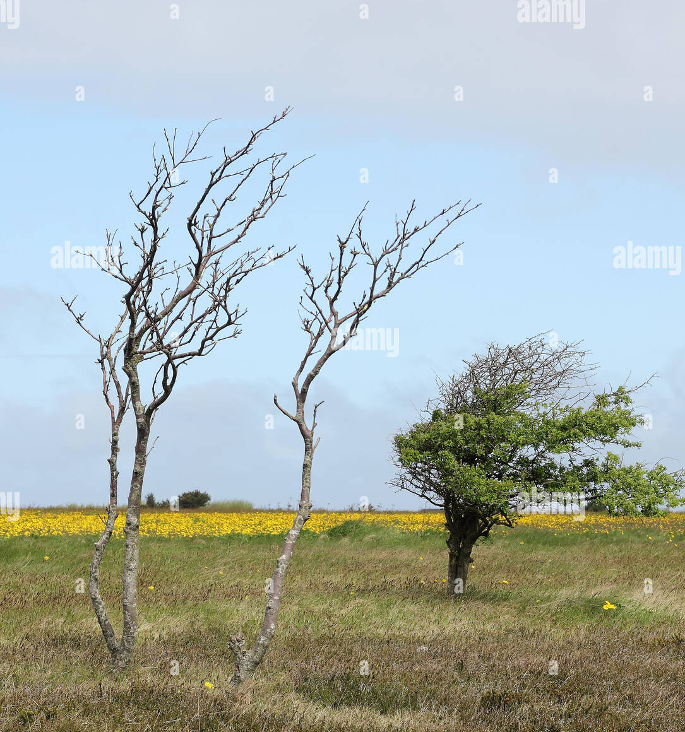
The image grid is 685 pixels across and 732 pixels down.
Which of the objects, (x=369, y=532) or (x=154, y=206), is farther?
(x=369, y=532)

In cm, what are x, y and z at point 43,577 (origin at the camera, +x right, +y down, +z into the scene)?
(-691, 491, 1815)

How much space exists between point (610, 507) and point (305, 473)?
8.67 metres

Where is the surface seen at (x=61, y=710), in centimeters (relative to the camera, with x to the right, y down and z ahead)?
(-274, 336, 762)

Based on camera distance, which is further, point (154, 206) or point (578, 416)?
point (578, 416)

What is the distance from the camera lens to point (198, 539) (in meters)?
26.7

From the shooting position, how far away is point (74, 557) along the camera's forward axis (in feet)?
71.8

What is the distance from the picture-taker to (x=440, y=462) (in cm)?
1608

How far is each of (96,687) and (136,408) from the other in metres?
3.12

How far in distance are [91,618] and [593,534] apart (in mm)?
23216

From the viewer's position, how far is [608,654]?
35.6 feet

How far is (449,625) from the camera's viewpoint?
43.3ft

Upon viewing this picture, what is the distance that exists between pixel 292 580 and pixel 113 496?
8.76 m

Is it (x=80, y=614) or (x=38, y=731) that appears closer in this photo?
(x=38, y=731)

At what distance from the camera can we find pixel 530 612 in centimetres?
1491

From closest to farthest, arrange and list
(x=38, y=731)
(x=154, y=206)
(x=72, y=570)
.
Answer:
(x=38, y=731)
(x=154, y=206)
(x=72, y=570)

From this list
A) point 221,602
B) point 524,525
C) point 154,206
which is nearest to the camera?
point 154,206

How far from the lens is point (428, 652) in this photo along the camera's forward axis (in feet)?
35.4

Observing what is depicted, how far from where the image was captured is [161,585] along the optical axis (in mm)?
16878

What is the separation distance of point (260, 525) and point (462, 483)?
1880 centimetres

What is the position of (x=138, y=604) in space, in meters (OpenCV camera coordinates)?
(-3.79, 4.44, 14.54)

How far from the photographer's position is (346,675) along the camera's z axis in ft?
30.6

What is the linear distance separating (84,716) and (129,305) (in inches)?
178
